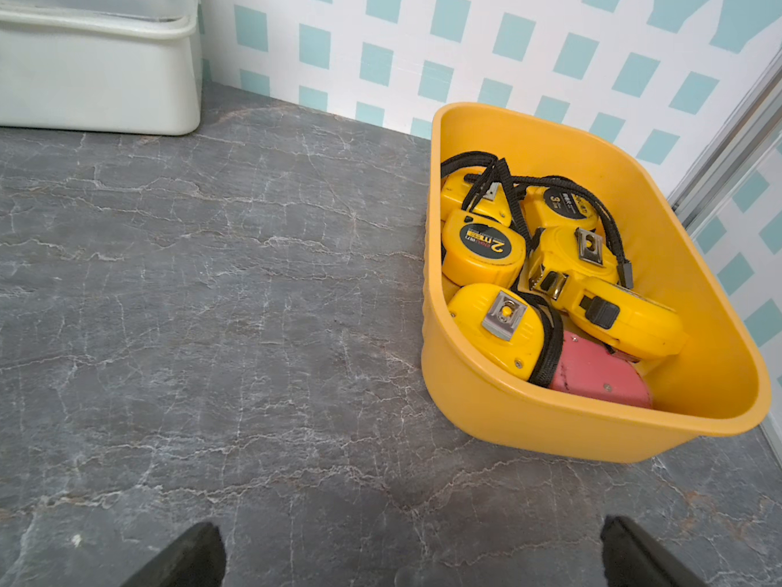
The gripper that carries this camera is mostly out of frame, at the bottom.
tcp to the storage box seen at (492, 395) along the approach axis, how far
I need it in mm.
69mm
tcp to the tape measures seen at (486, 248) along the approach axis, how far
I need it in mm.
189mm
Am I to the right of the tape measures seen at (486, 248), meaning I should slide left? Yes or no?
no
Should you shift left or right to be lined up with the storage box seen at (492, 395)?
right
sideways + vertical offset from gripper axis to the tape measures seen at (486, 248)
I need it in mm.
right: 49mm, then up: 21mm
